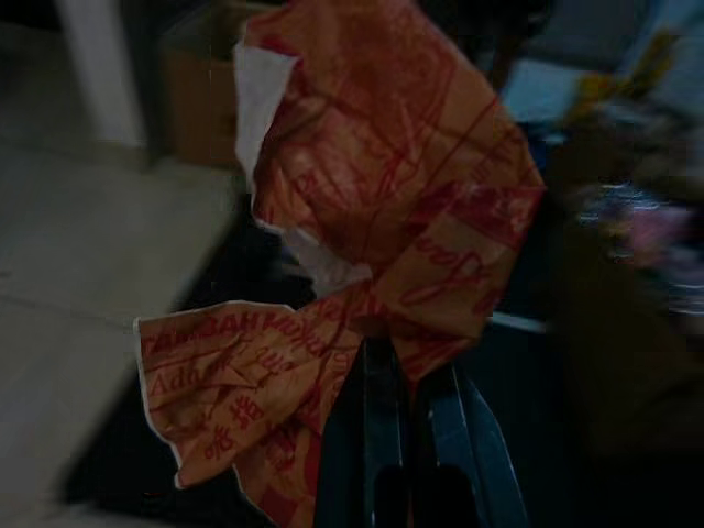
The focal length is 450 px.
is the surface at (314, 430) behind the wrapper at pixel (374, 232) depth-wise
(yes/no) yes
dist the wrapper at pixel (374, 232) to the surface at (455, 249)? 17 mm
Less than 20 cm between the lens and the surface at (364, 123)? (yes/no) yes
